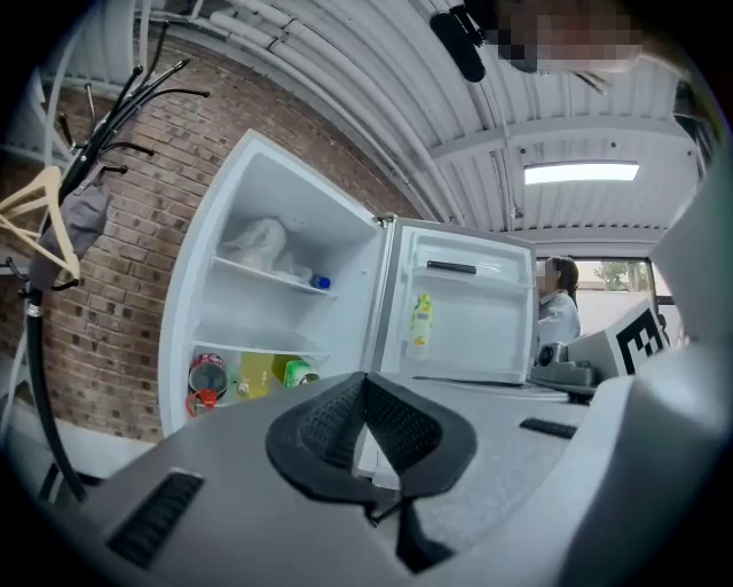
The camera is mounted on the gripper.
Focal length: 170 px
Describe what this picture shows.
A wide-angle view over a gripper shows an open white fridge holding a few items, with a black coat stand beside a brick wall on the left and a person in the background on the right.
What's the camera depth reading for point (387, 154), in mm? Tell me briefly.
That's 1312 millimetres.
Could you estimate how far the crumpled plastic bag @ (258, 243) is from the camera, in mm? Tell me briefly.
514 millimetres, roughly.
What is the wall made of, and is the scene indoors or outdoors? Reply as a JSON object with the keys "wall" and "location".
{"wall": "brick", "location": "indoors"}
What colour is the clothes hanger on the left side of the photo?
The clothes hanger is a pale yellow or cream colour.
